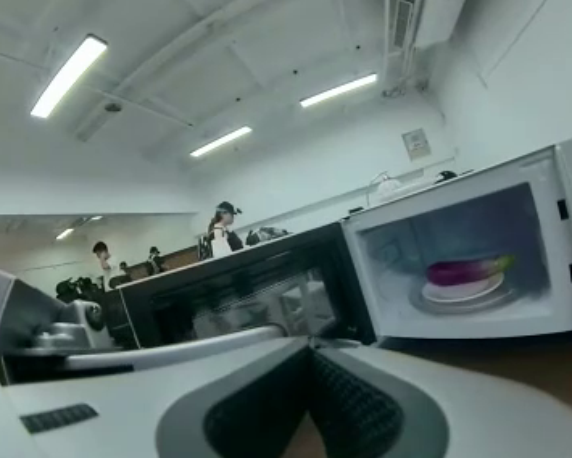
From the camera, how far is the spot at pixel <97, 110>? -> 283.6cm
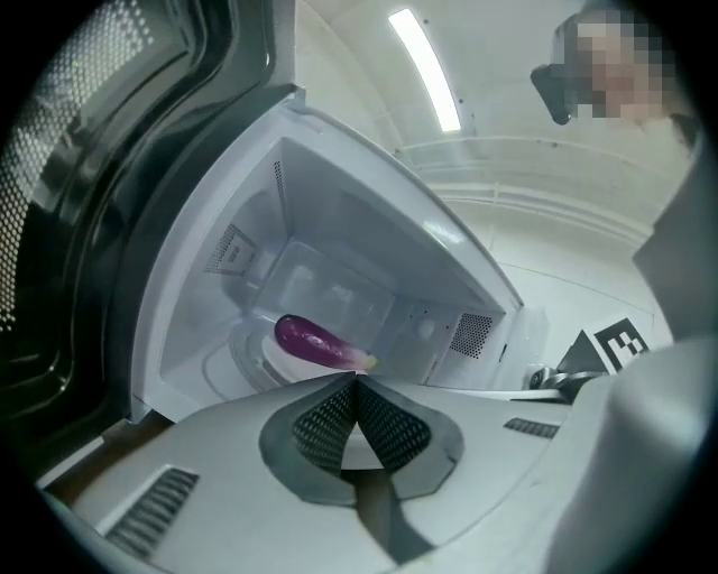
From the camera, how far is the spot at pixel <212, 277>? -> 14.7cm
